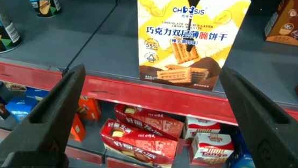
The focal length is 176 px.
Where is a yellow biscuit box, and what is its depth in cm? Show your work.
Pixel: (190, 34)
Edges: (138, 33), (235, 38)
Apparent size = √((235 − 138)² + (38 − 33)²) = 97 px
Actual size ≈ 11.0 cm
Distance from the camera = focal length × actual size ÷ apparent size = 176 × 11.0 ÷ 97 = 20.0 cm
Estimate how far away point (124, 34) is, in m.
0.378
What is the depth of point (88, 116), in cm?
67.4
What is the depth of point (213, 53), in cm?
21.3
